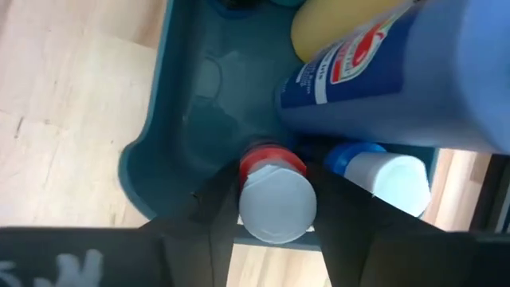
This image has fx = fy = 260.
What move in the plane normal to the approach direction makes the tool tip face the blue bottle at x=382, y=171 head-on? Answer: 0.037 m right and 0.013 m up
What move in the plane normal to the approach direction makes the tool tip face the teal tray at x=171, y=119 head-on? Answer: 0.062 m left and 0.013 m up
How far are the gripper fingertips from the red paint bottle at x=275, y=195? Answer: About 0.024 m
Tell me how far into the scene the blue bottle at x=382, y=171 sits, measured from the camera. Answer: About 0.094 m
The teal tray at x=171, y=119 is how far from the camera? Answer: About 0.161 m
